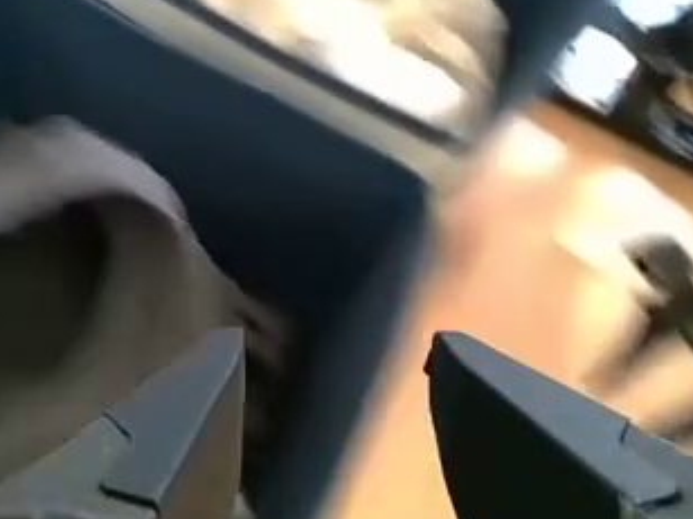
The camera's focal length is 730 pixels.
1. Would you say point (237, 237) lies more than 20 cm from where the camera is?
yes
2. For this image, is the camera closer to point (410, 194) or not, when compared with point (678, 189)?
yes
3. Does point (664, 129) lie beyond 40 cm of the camera?
yes
4. Work out whether point (491, 299) or point (55, 5) is the more distant one.
point (491, 299)
5. Say how far point (664, 129) is from point (491, 299). A rough figure will do.
33 cm
6. How far are point (237, 237) and point (55, 5) from each other? A rough figure will do.
15 cm
